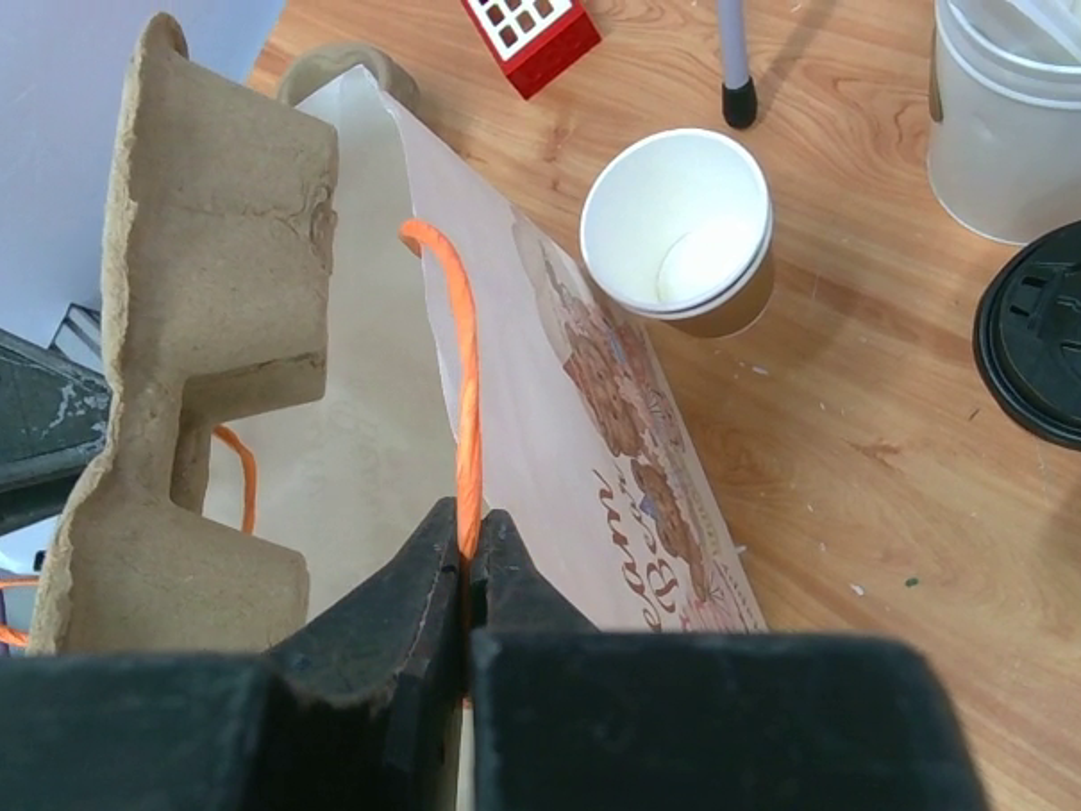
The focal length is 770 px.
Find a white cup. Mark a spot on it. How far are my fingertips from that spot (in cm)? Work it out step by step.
Where the fingertips would meet: at (472, 517), depth ≈ 14.9 cm
White cup: at (676, 222), depth ≈ 37.1 cm
Ahead = object depth - fingertip depth = 37.1 - 14.9 = 22.2 cm
Right of the fingertips ≈ 9.0 cm
Down from the fingertips ≈ -11.6 cm
Straight-line distance = sqrt(ahead^2 + right^2 + down^2) = sqrt(22.2^2 + 9.0^2 + (-11.6)^2) = 26.6 cm
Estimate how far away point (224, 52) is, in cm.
71.5
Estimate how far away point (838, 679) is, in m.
0.034
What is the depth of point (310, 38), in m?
0.640
